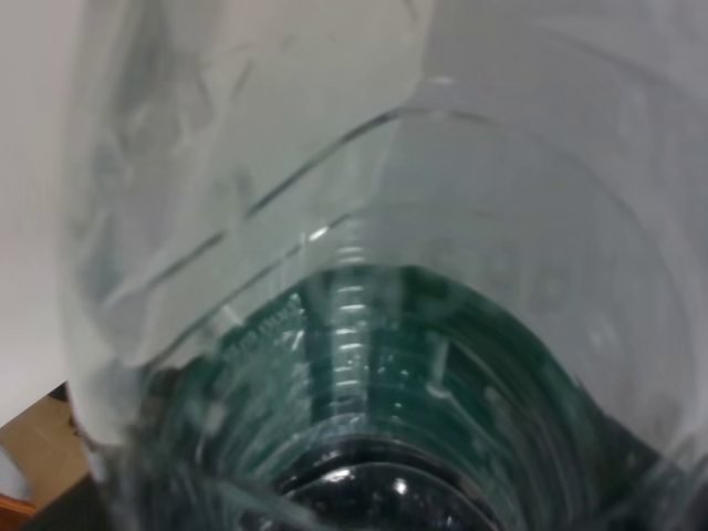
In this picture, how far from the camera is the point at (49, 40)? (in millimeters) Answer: Around 211 mm.
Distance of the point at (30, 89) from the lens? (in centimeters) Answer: Around 22.0 cm.
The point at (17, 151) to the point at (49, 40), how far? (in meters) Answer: Around 0.045 m.
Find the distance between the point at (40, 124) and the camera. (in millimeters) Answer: Around 234 mm.
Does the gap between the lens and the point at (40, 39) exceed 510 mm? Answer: No.
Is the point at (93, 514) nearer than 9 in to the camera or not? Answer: Yes.
